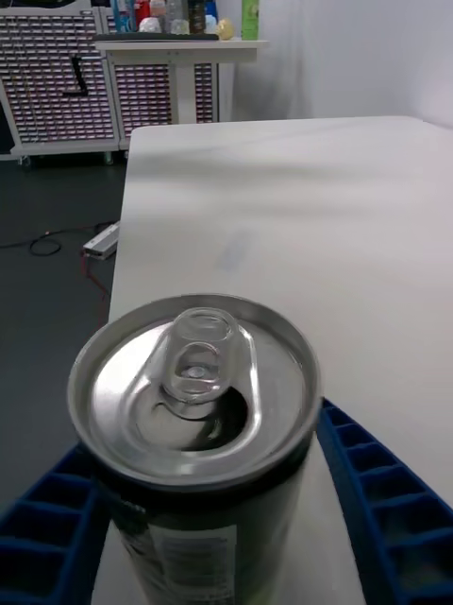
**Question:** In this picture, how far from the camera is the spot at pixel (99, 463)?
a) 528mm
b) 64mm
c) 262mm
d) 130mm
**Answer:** b) 64mm

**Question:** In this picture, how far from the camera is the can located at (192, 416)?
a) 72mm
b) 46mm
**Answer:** a) 72mm

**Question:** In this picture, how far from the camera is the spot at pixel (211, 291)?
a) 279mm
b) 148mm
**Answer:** a) 279mm

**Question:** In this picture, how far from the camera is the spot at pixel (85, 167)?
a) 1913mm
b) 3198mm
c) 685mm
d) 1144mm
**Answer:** b) 3198mm

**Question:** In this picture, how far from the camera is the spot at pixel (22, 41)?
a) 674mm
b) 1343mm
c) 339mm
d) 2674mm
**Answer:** d) 2674mm

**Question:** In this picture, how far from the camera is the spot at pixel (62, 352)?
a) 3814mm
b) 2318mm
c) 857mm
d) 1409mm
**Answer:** d) 1409mm

